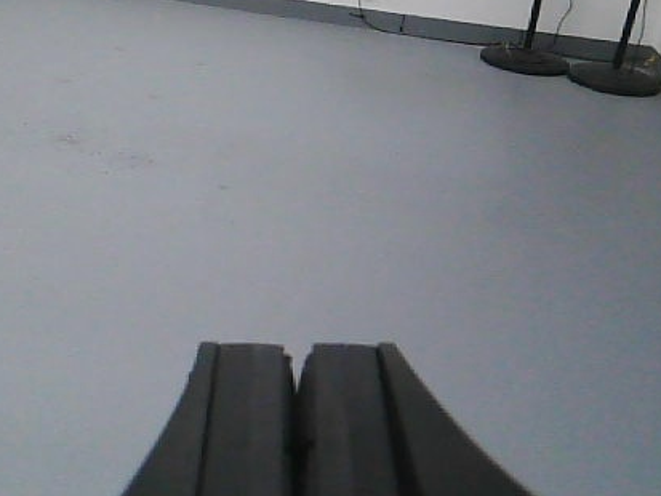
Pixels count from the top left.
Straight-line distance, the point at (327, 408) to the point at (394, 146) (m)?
2.48
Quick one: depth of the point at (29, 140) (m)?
2.27
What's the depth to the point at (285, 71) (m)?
3.12
